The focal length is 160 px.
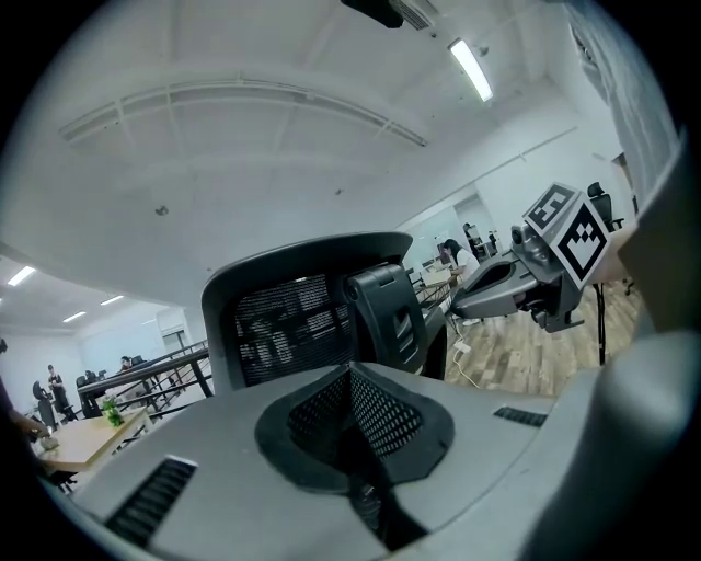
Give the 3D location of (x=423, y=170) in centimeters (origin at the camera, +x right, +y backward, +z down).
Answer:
(149.9, -285.1, -223.5)

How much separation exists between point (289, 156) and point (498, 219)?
3.765m

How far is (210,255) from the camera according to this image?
367.7 centimetres

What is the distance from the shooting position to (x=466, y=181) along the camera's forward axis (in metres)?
2.349

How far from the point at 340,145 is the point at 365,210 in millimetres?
2001

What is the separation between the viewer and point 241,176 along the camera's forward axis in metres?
2.227

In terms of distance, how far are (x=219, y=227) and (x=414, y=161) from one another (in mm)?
4450

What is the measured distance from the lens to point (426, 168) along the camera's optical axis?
2.787 meters

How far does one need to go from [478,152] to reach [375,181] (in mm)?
2376

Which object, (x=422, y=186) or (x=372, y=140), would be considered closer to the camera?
(x=372, y=140)

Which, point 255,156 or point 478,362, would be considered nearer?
point 478,362

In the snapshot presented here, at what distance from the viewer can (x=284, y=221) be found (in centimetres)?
399.2

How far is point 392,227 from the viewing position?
3848 mm

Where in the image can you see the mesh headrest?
[289, 318]

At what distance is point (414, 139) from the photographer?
96.04 inches

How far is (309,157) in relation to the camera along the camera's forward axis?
2468 mm

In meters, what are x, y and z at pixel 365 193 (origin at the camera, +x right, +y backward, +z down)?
(0.404, -4.056, -2.279)

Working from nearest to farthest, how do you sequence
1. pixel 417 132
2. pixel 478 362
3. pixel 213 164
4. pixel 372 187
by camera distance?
pixel 478 362, pixel 213 164, pixel 417 132, pixel 372 187
